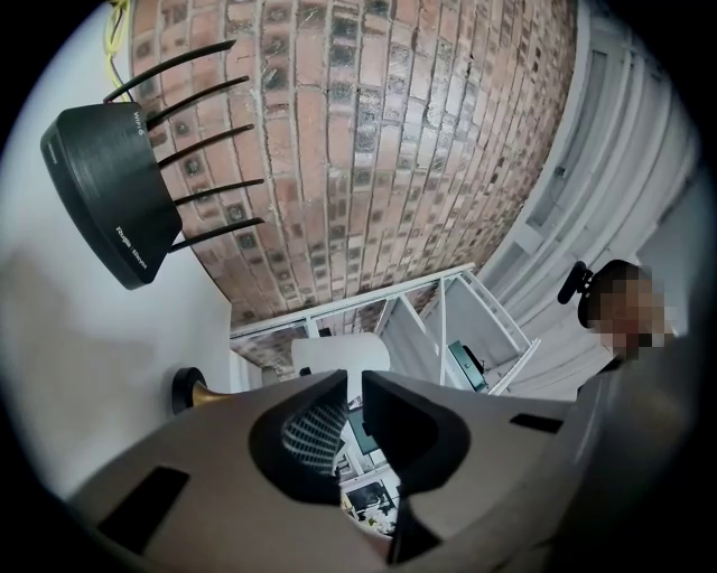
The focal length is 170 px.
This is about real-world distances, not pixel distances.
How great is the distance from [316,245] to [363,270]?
0.847 feet

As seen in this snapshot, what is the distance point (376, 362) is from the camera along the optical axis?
0.349m

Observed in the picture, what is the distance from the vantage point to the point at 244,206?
0.365 meters

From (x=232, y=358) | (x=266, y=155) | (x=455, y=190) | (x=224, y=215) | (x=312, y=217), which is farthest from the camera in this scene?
(x=232, y=358)

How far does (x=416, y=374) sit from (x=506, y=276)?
167.8cm

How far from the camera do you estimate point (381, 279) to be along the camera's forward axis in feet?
2.764

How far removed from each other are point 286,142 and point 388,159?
274mm

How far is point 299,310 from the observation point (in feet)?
2.546

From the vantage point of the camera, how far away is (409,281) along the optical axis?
0.880 metres

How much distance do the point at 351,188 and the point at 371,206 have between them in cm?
9.6

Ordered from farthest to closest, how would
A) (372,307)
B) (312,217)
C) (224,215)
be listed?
(372,307) > (312,217) > (224,215)

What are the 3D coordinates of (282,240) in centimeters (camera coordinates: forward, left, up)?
(48.3, 21.8, 13.1)

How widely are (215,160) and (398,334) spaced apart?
1.133 meters

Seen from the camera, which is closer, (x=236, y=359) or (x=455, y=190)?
(x=455, y=190)

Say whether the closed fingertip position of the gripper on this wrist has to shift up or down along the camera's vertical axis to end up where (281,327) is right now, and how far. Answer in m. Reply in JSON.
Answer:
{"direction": "down", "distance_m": 0.141}

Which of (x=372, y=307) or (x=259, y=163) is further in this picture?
(x=372, y=307)

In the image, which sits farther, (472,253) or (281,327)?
(472,253)

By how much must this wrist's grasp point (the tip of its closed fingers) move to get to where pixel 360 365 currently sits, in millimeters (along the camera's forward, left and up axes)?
(216, -2, -115)

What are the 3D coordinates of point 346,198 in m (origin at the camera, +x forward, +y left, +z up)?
(0.462, 0.024, 0.246)

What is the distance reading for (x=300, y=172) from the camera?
0.363 m

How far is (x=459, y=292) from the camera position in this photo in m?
1.047

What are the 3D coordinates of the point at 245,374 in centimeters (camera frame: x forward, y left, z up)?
(80.6, 62.5, -52.4)

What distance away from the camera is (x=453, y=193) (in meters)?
0.585

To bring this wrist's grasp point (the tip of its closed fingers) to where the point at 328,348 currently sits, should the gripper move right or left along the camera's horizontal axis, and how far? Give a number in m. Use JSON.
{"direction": "left", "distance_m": 0.061}

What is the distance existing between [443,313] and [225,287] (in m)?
0.928

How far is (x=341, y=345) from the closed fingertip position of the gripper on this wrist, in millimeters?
241

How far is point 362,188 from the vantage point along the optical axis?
1.496 ft
